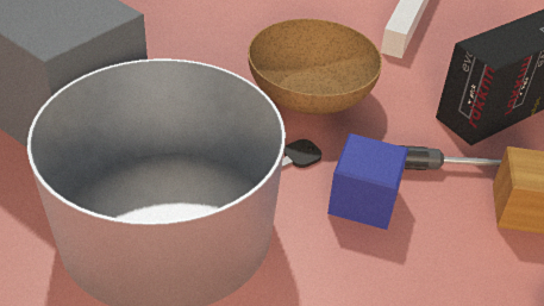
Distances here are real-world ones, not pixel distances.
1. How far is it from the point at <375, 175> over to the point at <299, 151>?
about 70 millimeters
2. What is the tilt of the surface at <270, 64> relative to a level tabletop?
about 44°
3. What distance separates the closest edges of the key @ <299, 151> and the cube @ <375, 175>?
about 18 millimeters
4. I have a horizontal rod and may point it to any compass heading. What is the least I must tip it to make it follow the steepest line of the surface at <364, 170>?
about 1°
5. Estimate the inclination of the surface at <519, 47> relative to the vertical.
about 90°
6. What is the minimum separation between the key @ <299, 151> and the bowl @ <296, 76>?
about 16 millimeters
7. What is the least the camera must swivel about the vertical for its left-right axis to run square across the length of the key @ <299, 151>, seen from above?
about 53°
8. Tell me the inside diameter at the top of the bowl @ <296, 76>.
about 83 millimeters
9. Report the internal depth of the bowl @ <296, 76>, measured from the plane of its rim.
about 29 millimeters
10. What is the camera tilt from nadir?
about 48°
